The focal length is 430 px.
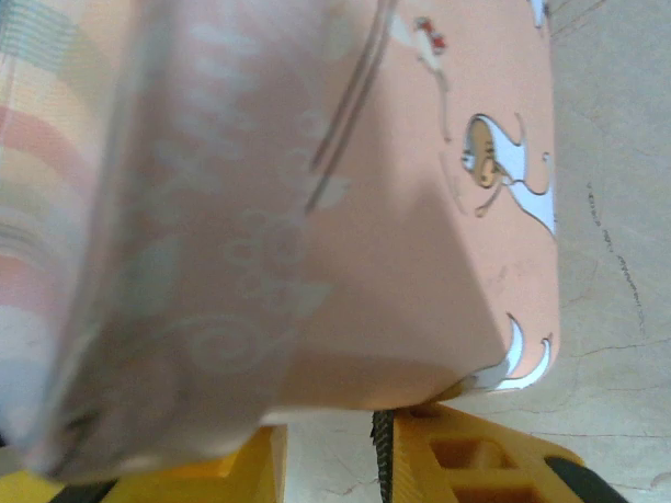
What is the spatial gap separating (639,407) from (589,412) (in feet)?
0.046

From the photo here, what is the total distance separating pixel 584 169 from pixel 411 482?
0.110m

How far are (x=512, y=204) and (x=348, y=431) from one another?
16.5 centimetres

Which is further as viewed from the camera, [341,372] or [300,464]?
[300,464]

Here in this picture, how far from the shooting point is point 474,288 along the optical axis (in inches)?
2.86

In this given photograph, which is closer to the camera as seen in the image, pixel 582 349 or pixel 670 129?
pixel 670 129

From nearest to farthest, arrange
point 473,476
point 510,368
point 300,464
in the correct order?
point 473,476 → point 510,368 → point 300,464

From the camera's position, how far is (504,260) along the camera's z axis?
0.259 feet

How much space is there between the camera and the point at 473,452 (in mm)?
72

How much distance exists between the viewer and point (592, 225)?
13.0cm

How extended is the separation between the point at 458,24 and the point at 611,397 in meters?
0.121

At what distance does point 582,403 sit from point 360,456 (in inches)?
4.35

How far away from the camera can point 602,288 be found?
13.1 cm

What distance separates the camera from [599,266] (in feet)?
0.428

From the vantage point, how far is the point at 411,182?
0.065 m

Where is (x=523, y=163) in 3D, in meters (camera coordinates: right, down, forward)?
(0.037, -0.017, 0.086)

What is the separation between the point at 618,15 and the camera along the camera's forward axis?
118 millimetres

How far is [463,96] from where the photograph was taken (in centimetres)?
7.3

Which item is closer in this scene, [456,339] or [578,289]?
[456,339]

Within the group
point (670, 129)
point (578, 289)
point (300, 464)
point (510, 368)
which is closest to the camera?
point (510, 368)

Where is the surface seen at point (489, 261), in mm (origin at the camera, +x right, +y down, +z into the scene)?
(27, 2, 76)

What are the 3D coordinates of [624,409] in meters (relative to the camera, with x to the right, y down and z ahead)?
(0.088, 0.048, 0.131)

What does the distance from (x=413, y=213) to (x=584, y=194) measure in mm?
91
